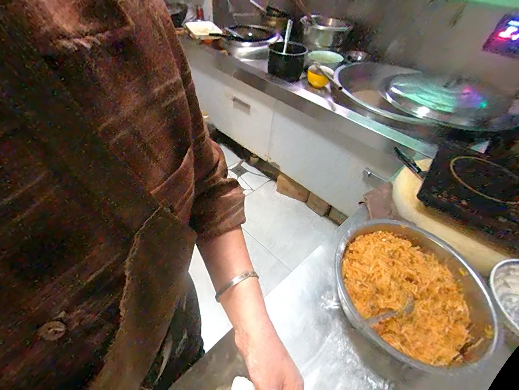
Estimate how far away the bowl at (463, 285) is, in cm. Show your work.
Edges: (341, 240), (492, 353)
Real span ≈ 40.0 cm
Apparent span = sqrt((492 - 341)^2 + (353 - 240)^2) = 189 px
Focal length ≈ 240 px
Depth = focal length * real span / apparent span = 240 * 40.0 / 189 = 50.8 cm
